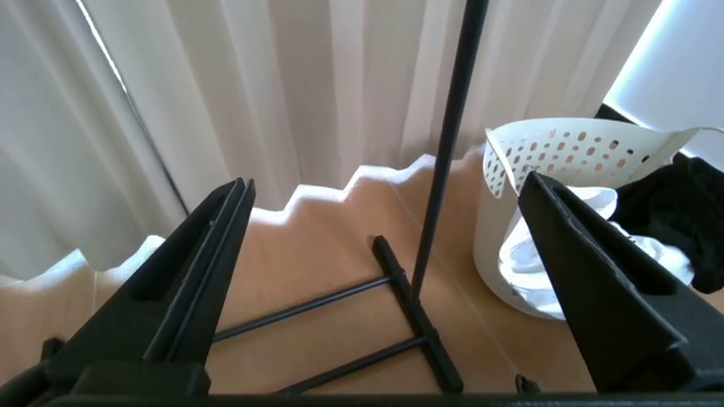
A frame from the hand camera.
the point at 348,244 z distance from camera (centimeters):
100.8
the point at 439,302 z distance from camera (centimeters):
88.7
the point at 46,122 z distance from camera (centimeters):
68.1
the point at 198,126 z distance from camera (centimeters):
80.5
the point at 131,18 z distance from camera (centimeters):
60.9
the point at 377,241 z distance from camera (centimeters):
97.9
